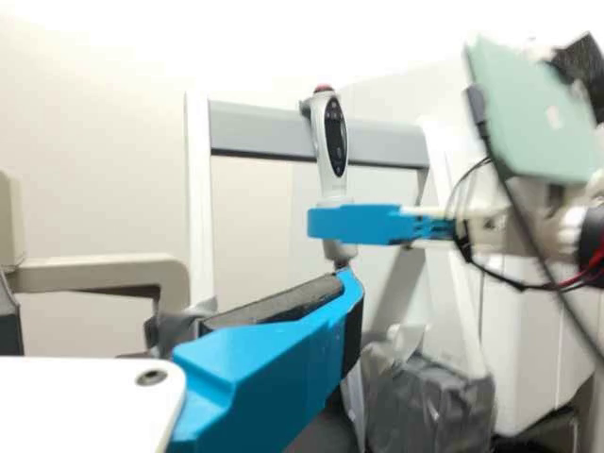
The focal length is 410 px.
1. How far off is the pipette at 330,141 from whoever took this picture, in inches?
16.0
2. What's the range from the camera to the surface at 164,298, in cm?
33.2
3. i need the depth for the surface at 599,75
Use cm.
37.8
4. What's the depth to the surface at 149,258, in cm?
33.3
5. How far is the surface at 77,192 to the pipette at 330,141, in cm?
82.9
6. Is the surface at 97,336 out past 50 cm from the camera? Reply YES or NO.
YES
